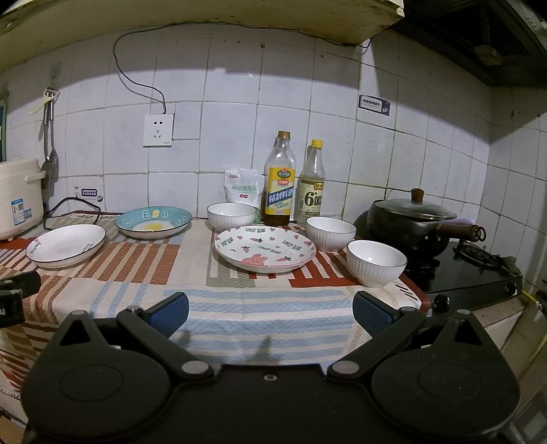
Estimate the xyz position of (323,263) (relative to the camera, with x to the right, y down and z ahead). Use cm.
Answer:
(11.3, 5.6, 51.6)

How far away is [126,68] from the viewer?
1.737 feet

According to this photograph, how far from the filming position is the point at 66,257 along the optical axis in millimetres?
416

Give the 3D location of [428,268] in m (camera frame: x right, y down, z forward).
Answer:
(0.446, 0.090, 0.609)

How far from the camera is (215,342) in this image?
0.34 m

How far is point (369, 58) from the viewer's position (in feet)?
2.04

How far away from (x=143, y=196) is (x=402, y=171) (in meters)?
0.85

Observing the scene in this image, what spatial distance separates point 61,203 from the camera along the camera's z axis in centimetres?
63.3

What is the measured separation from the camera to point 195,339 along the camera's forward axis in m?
0.33

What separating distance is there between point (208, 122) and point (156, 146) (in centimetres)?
16.2

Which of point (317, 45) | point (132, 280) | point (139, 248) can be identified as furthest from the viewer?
point (317, 45)

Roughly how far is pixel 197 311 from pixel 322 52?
2.471 ft

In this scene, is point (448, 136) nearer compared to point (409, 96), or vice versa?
point (409, 96)

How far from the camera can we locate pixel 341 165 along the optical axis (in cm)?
74.5

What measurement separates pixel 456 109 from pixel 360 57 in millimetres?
476

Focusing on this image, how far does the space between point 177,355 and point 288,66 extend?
0.76 metres

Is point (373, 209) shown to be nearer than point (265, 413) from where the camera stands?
No

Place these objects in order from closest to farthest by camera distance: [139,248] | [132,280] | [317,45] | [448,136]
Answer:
[132,280]
[139,248]
[317,45]
[448,136]

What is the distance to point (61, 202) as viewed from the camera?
0.63m

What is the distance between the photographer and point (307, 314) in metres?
0.36

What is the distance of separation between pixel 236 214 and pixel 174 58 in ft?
1.61

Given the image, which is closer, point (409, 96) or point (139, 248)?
point (139, 248)

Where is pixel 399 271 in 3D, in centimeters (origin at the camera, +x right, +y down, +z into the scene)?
(22.6, 6.0, 39.7)
